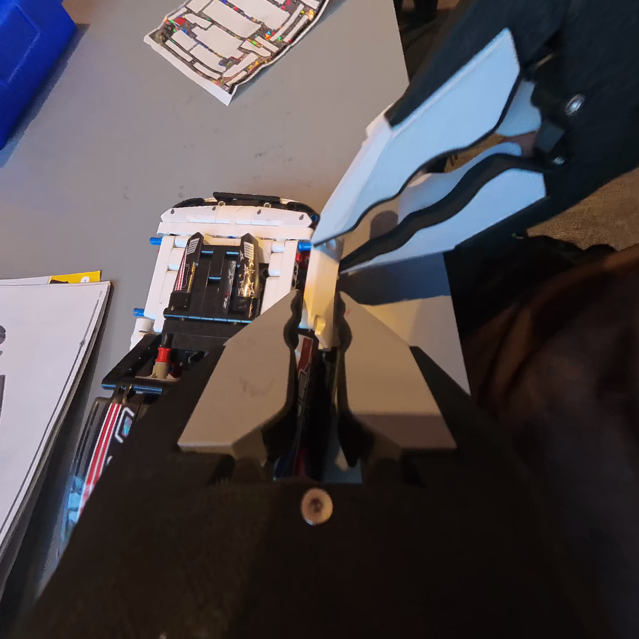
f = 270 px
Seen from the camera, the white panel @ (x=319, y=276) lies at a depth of 5.9 in.
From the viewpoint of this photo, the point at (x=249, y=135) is 9.6 in away.
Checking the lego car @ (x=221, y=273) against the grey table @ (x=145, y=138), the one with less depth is the lego car.
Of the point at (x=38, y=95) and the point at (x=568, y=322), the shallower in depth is the point at (x=568, y=322).
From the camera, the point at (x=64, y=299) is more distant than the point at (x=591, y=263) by 1.6 in.
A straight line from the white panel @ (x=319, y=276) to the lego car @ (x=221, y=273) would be 2.2 in long.
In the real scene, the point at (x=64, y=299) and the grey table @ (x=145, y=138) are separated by 6.7 in, point to point.
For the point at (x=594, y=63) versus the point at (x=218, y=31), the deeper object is the point at (x=218, y=31).
